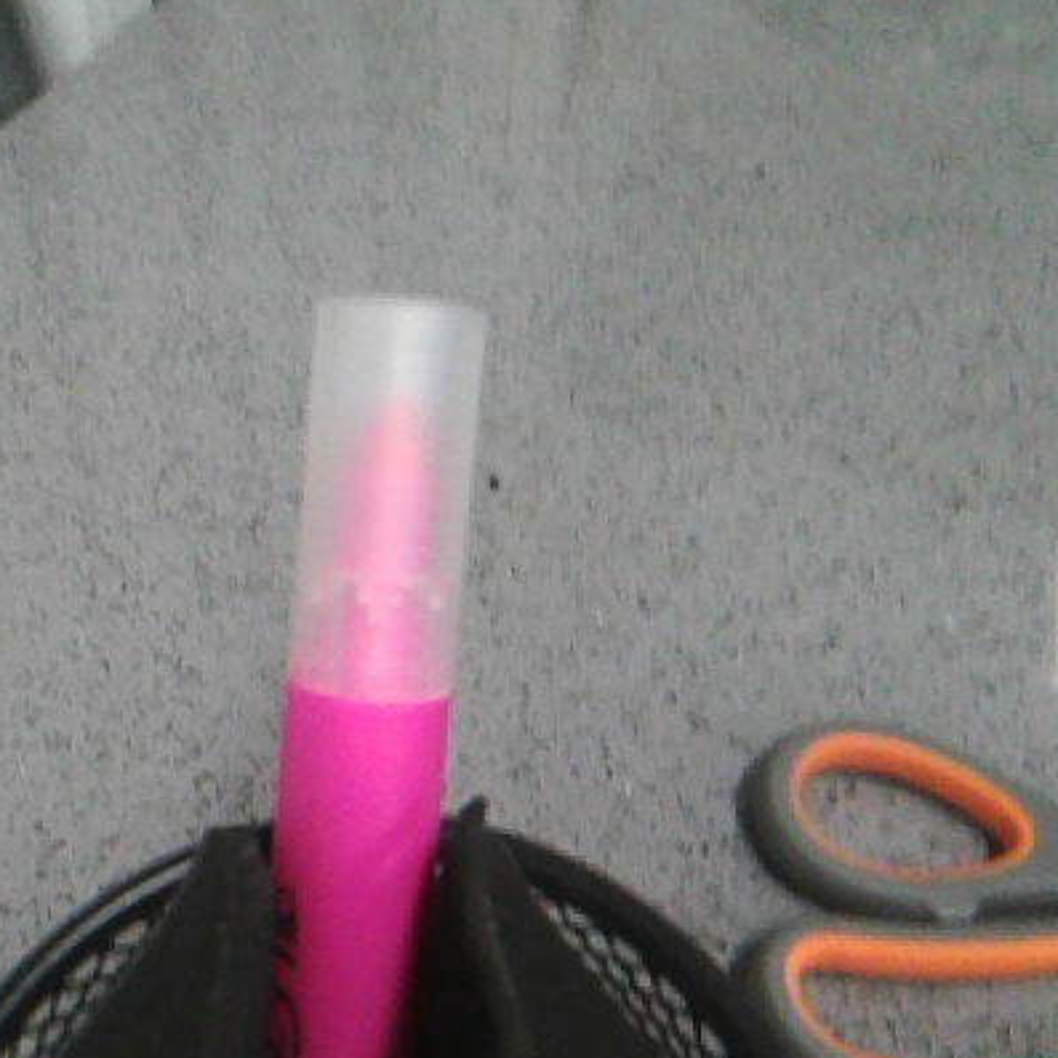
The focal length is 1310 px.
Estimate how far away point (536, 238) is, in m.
0.42
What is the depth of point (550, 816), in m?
0.27
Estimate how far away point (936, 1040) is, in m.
0.23
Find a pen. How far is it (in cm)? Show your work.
Location: (393, 409)
Opposite edges: (282, 767), (444, 780)
Apparent span = √((444 - 282)² + (780 - 767)²) = 163 px
Actual span ≈ 1.3 cm
Distance = focal length × actual span / apparent span = 1310 × 1.3 / 163 = 10.4 cm
